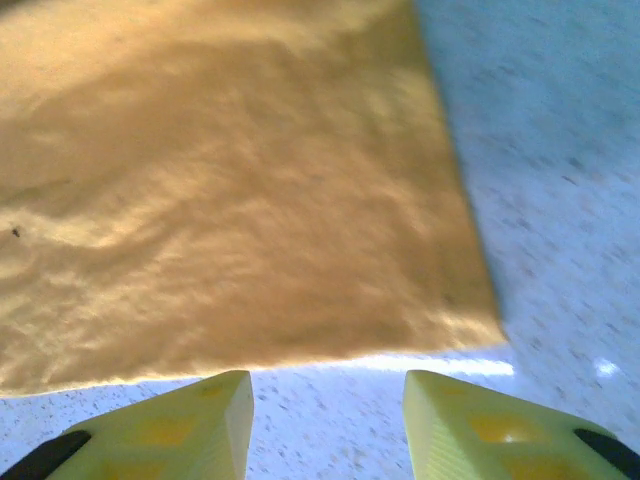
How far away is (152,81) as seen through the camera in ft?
0.536

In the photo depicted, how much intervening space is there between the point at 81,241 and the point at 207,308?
78mm

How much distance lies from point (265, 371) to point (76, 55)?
168 millimetres

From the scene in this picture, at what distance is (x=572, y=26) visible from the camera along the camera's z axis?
4.54 inches

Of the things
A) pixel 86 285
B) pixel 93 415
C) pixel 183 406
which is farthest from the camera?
pixel 93 415

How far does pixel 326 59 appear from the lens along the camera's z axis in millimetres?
140

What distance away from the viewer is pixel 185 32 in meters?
0.153

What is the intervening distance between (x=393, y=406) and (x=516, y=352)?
0.058 m

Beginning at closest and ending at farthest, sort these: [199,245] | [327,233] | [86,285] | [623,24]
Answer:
[623,24], [327,233], [199,245], [86,285]

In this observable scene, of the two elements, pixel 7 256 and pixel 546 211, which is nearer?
pixel 546 211

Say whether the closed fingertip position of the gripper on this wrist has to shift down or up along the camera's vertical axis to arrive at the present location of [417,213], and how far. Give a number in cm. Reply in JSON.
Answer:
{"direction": "up", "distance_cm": 4.6}

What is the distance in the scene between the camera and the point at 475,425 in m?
0.070

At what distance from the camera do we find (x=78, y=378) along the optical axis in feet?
0.774

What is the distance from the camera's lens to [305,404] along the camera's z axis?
0.189 metres

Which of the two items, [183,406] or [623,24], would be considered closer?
[183,406]

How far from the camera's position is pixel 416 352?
0.162m

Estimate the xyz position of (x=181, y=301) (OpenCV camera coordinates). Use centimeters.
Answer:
(-6.9, 2.8, 19.3)

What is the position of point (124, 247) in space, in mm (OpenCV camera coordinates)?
(-98, 2, 195)

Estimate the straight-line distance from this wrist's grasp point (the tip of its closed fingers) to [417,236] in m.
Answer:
0.075

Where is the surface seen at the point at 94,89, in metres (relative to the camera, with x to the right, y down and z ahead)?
(-0.102, -0.069, 0.174)

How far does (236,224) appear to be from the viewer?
171 mm

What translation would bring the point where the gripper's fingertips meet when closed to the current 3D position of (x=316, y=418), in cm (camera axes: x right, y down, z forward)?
(-0.4, 5.0, 9.7)

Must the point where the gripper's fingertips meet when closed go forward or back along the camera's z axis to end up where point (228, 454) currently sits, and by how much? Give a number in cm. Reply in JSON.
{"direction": "back", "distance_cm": 1.9}

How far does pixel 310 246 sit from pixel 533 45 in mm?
103

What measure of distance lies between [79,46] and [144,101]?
4.0cm
